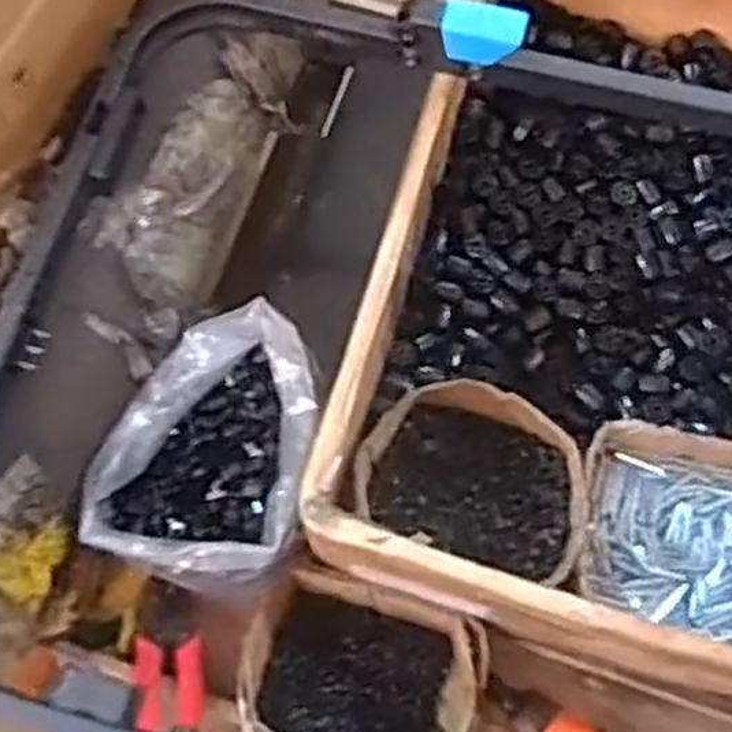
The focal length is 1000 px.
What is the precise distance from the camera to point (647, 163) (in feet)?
2.722

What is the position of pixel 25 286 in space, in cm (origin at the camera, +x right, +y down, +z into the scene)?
(-21.6, -5.1, 63.3)

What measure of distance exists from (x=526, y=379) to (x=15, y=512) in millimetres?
394

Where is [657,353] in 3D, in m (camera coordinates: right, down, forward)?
(0.236, -0.011, 0.814)

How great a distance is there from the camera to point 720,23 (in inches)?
32.78

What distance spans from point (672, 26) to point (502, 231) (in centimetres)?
23.5

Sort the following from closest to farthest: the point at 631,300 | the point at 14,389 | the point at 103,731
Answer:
the point at 103,731
the point at 14,389
the point at 631,300

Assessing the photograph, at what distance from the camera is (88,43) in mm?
724

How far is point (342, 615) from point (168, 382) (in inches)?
9.79

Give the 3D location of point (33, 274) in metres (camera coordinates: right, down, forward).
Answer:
(-0.212, -0.059, 0.637)

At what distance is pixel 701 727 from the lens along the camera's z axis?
2.634ft

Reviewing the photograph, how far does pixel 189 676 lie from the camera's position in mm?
773

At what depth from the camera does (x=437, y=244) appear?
0.829 m

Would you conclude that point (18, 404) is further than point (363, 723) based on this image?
No

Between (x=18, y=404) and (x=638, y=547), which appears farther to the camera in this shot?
(x=638, y=547)

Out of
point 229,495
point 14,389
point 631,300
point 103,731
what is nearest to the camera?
point 103,731

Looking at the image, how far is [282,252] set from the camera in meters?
0.991

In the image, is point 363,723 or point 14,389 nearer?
point 14,389

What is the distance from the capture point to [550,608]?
24.50 inches

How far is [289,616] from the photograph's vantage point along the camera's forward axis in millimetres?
783

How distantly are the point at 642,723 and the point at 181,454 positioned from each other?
0.421m

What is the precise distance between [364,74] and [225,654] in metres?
0.540

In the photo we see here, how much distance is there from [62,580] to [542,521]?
0.343 metres
